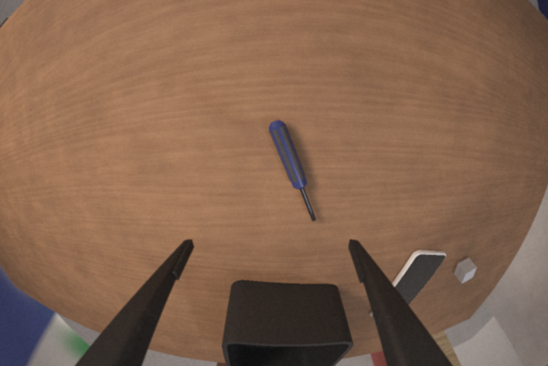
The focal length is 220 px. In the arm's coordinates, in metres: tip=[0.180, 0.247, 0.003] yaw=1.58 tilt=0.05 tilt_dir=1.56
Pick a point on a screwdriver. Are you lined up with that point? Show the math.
Screwdriver: pixel (290, 159)
Where the gripper would land: (270, 177)
Error right in the picture ≈ 0.017 m
Error up in the picture ≈ 0.022 m
Picture right, in the arm's axes = (cos(yaw), sin(yaw)) = (cos(1.58), sin(1.58)) = (-0.009, 1.000)
Picture up, in the arm's axes = (-sin(yaw), cos(yaw)) = (-1.000, -0.009)
Move = error right × picture right + error up × picture up = 0.017 × (-0.009, 1.000) + 0.022 × (-1.000, -0.009) = (-0.022, 0.017) m
New position = tip + move = (0.180, 0.247) + (-0.022, 0.017) = (0.158, 0.264) m
Distance to move = √((-0.022)² + 0.017²) = 0.028 m
Lined up (within 0.02 m)? 0.028 ≥ 0.02, so no
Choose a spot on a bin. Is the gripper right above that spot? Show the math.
Bin: pixel (284, 326)
Where the gripper would land: (270, 177)
Error right in the picture ≈ 0.008 m
Error up in the picture ≈ -0.146 m
Picture right, in the arm's axes = (cos(yaw), sin(yaw)) = (cos(1.58), sin(1.58)) = (-0.009, 1.000)
Picture up, in the arm's axes = (-sin(yaw), cos(yaw)) = (-1.000, -0.009)
Move = error right × picture right + error up × picture up = 0.008 × (-0.009, 1.000) + (-0.146) × (-1.000, -0.009) = (0.146, 0.009) m
New position = tip + move = (0.180, 0.247) + (0.146, 0.009) = (0.326, 0.256) m
Distance to move = √(0.146² + 0.009²) = 0.146 m
Lined up (within 0.02 m)? 0.146 ≥ 0.02, so no
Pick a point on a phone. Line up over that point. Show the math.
Phone: pixel (417, 273)
Where the gripper would land: (270, 177)
Error right in the picture ≈ 0.207 m
Error up in the picture ≈ -0.155 m
Picture right, in the arm's axes = (cos(yaw), sin(yaw)) = (cos(1.58), sin(1.58)) = (-0.009, 1.000)
Picture up, in the arm's axes = (-sin(yaw), cos(yaw)) = (-1.000, -0.009)
Move = error right × picture right + error up × picture up = 0.207 × (-0.009, 1.000) + (-0.155) × (-1.000, -0.009) = (0.153, 0.208) m
New position = tip + move = (0.180, 0.247) + (0.153, 0.208) = (0.333, 0.455) m
Distance to move = √(0.153² + 0.208²) = 0.258 m
Lined up before moving (within 0.02 m)? 0.258 ≥ 0.02, so no
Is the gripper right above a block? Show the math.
Block: pixel (465, 270)
Where the gripper would land: (270, 177)
Error right in the picture ≈ 0.312 m
Error up in the picture ≈ -0.166 m
Picture right, in the arm's axes = (cos(yaw), sin(yaw)) = (cos(1.58), sin(1.58)) = (-0.009, 1.000)
Picture up, in the arm's axes = (-sin(yaw), cos(yaw)) = (-1.000, -0.009)
Move = error right × picture right + error up × picture up = 0.312 × (-0.009, 1.000) + (-0.166) × (-1.000, -0.009) = (0.163, 0.313) m
New position = tip + move = (0.180, 0.247) + (0.163, 0.313) = (0.343, 0.560) m
Distance to move = √(0.163² + 0.313²) = 0.353 m
Lined up (within 0.02 m)? 0.353 ≥ 0.02, so no
